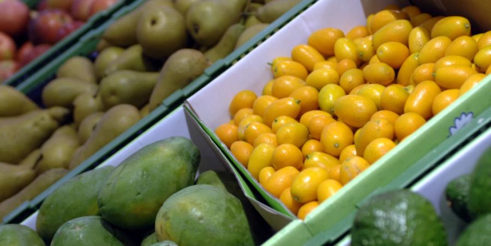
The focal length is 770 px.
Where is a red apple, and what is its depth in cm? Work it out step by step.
Pixel: (47, 25)
Opposite edges: (29, 39), (66, 12)
Size in pixels = √((66 − 29)² + (39 − 12)²) = 46 px
True size ≈ 7.0 cm
Distance from the camera = focal length × true size / size in pixels = 770 × 7.0 / 46 = 117.2 cm
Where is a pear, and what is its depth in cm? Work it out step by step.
Pixel: (106, 131)
Opposite edges: (69, 165), (134, 106)
Size in pixels = √((134 − 69)² + (165 − 106)²) = 88 px
True size ≈ 9.4 cm
Distance from the camera = focal length × true size / size in pixels = 770 × 9.4 / 88 = 82.2 cm
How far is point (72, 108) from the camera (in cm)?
95.7
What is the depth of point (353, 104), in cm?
61.5
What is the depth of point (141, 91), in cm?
88.1
